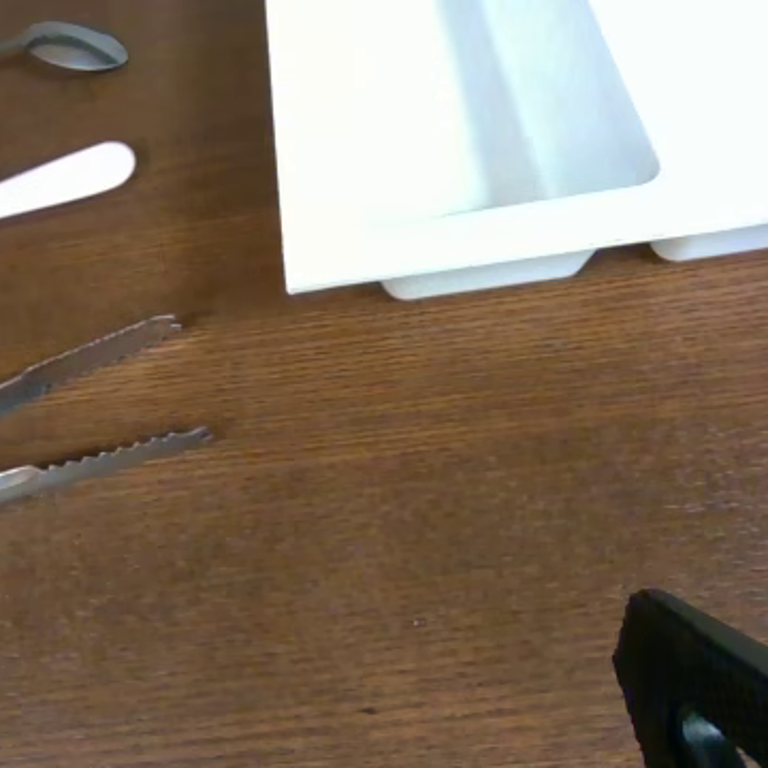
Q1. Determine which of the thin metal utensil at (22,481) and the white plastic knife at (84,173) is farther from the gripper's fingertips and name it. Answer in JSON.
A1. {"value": "white plastic knife"}

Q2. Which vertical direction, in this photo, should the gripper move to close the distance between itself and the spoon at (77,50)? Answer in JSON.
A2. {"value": "up"}

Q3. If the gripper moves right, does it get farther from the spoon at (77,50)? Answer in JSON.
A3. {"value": true}

